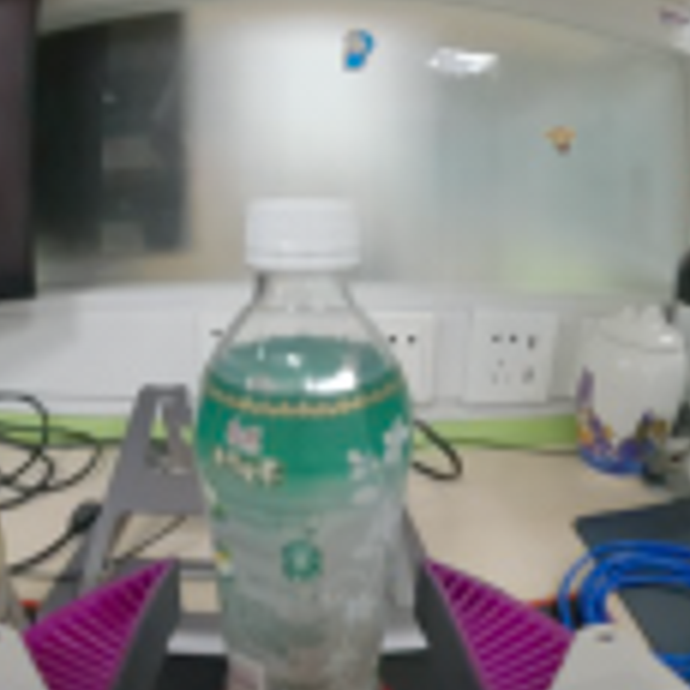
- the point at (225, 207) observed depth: 0.43 meters.
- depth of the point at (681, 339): 0.36 meters.
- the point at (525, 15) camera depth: 0.39 meters.
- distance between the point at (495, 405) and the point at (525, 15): 0.36 meters.
